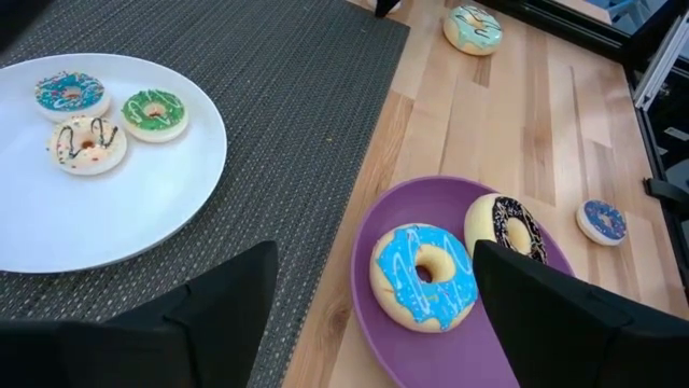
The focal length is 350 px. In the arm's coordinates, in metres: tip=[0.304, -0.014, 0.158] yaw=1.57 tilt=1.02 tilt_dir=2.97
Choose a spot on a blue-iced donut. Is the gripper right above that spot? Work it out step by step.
Blue-iced donut: pixel (422, 276)
Where the gripper would land: (299, 364)
Offset right in the image ~ 0.085 m
Offset up in the image ~ 0.062 m
Image right, in the arm's axes = (cos(yaw), sin(yaw)) = (cos(1.57), sin(1.57)) = (0.001, 1.000)
Image up, in the arm's axes = (-sin(yaw), cos(yaw)) = (-1.000, 0.001)
Move = offset right * image right + offset up * image up = 0.085 * (0.001, 1.000) + 0.062 * (-1.000, 0.001) = (-0.062, 0.085) m
New position = tip + move = (0.304, -0.014) + (-0.062, 0.085) = (0.242, 0.071) m
Distance to move = sqrt((-0.062)**2 + 0.085**2) = 0.105 m
Lined up (within 0.02 m)? 0.105 >= 0.02, so no
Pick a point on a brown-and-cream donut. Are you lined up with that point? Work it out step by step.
Brown-and-cream donut: pixel (508, 227)
Where the gripper would land: (299, 364)
Offset right in the image ~ 0.149 m
Offset up in the image ~ 0.096 m
Image right, in the arm's axes = (cos(yaw), sin(yaw)) = (cos(1.57), sin(1.57)) = (0.001, 1.000)
Image up, in the arm's axes = (-sin(yaw), cos(yaw)) = (-1.000, 0.001)
Move = offset right * image right + offset up * image up = 0.149 * (0.001, 1.000) + 0.096 * (-1.000, 0.001) = (-0.096, 0.149) m
New position = tip + move = (0.304, -0.014) + (-0.096, 0.149) = (0.208, 0.135) m
Distance to move = sqrt((-0.096)**2 + 0.149**2) = 0.177 m
Lined up (within 0.02 m)? 0.177 >= 0.02, so no
